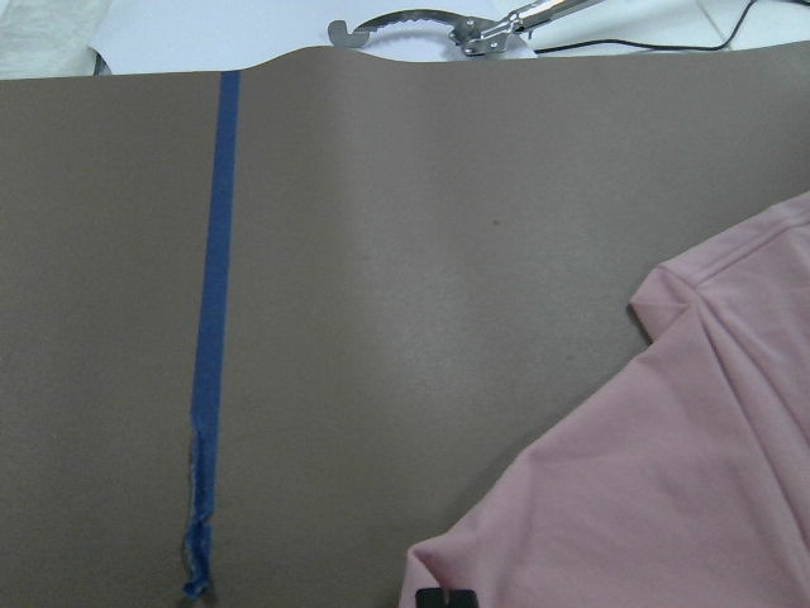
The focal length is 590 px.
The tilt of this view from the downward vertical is 33 deg.
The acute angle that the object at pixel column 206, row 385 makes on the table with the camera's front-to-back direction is 10 deg.
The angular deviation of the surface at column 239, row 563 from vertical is 90 deg.
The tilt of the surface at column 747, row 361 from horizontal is 3 deg.
